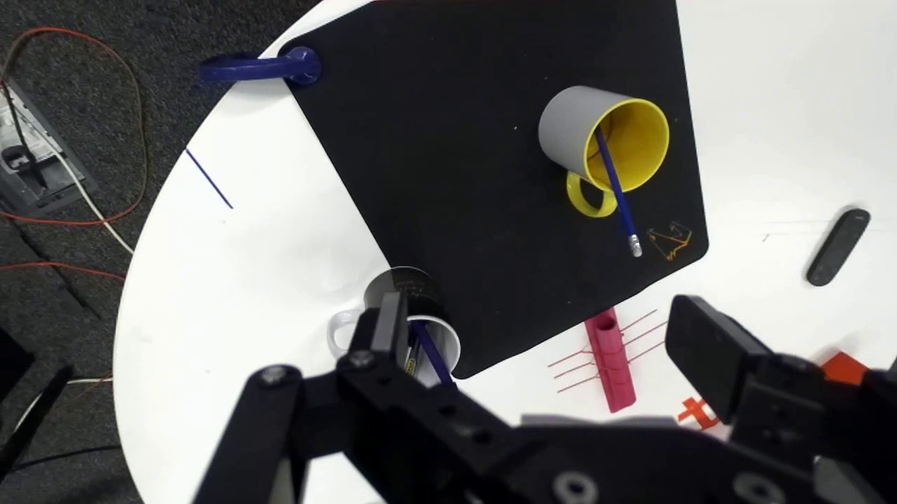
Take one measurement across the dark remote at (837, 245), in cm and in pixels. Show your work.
Physical size ≈ 11.5 cm
Opposite edges: (813, 284), (861, 209)
Size in the image = sqrt((861 - 813)^2 + (284 - 209)^2) = 89 px
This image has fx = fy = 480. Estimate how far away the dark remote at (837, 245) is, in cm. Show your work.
Distance from the camera = focal length * physical size / size in the image = 480 * 11.5 / 89 = 62.0 cm
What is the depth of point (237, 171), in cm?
43.9
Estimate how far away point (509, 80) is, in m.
0.46
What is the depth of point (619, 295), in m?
0.61
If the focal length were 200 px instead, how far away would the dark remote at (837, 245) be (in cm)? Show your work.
Distance from the camera = focal length * physical size / size in the image = 200 * 11.5 / 89 = 25.8 cm
